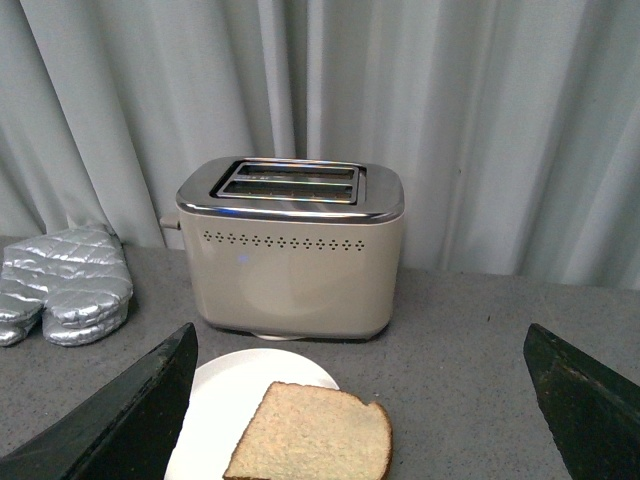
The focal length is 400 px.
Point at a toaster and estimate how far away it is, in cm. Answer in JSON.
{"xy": [294, 251], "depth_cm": 41.8}
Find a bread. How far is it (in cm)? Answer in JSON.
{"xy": [315, 435], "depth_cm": 35.5}
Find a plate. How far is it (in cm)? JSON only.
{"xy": [226, 399], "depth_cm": 42.0}
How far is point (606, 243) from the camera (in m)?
0.570
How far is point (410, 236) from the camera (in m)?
0.629
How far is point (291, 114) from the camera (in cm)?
56.2
